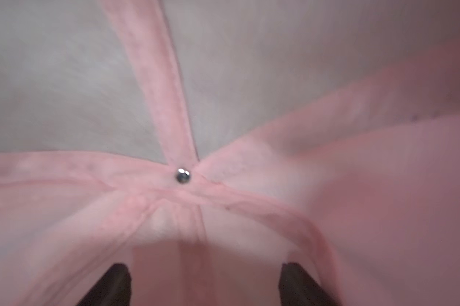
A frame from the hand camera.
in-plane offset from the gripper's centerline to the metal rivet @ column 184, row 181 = 0.3 inches to the left / 0.2 inches up
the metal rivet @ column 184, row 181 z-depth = 5.4 inches
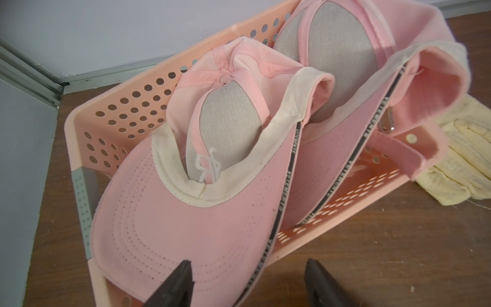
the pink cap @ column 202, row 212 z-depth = 6.1 inches
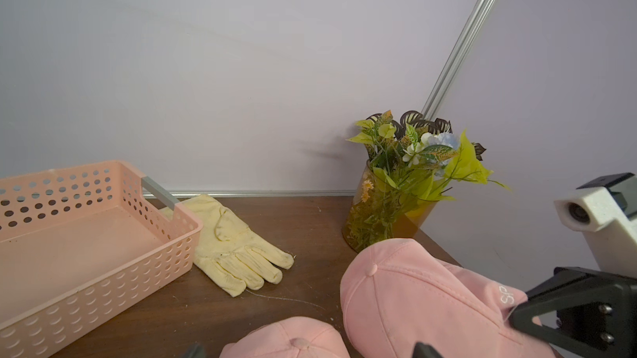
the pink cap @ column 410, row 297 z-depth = 9.4 inches
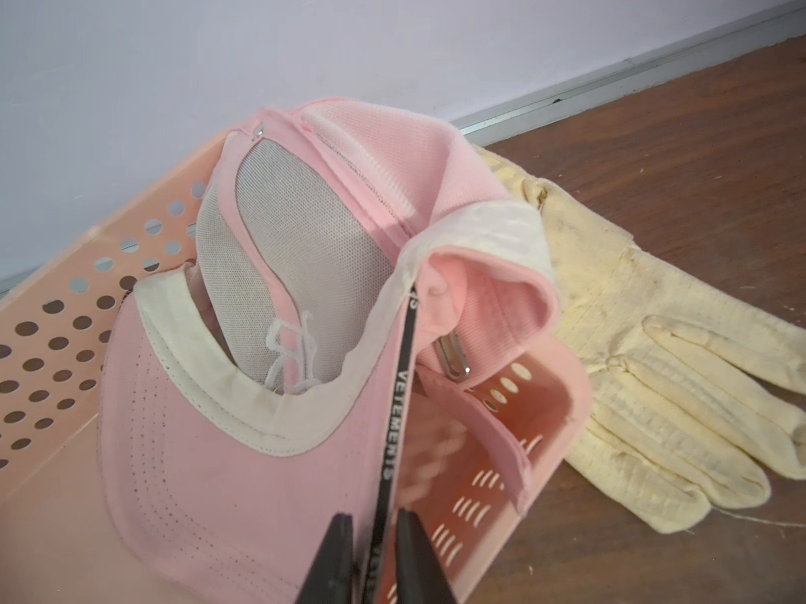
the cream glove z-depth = 7.2 inches
